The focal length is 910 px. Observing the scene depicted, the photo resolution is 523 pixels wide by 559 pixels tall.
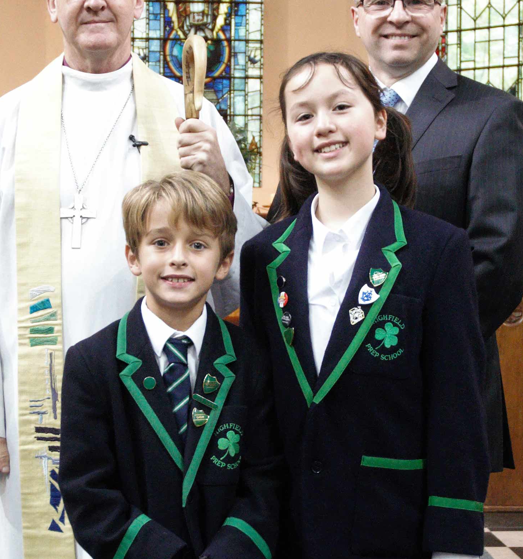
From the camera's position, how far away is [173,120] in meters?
2.54

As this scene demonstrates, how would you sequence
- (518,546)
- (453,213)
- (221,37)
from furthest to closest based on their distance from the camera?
1. (221,37)
2. (518,546)
3. (453,213)

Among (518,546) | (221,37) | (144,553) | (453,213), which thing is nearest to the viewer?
(144,553)

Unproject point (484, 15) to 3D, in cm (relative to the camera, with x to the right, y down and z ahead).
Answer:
(303, -359, 1242)

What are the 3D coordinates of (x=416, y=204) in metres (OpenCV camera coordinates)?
(0.37, -0.18, 2.19)

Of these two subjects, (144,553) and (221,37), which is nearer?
(144,553)

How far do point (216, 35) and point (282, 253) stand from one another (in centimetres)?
1220

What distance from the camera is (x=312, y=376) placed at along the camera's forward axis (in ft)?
5.86

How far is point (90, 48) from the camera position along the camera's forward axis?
2.35 metres

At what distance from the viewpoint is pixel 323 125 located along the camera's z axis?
175 centimetres

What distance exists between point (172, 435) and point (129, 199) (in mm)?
489

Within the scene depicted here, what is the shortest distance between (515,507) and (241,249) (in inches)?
118

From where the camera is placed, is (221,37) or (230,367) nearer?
(230,367)

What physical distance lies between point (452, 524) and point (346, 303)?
45cm

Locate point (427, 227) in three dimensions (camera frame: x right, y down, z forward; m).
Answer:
(0.33, -0.10, 1.83)

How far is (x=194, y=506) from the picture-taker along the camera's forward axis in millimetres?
1769

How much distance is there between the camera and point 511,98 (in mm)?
2242

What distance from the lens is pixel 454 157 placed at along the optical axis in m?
2.16

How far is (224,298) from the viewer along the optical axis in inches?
93.0

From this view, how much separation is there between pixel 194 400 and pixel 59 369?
2.35ft

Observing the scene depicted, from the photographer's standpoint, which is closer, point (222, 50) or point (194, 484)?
point (194, 484)

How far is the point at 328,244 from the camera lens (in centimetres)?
185

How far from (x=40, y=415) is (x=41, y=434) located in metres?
0.05
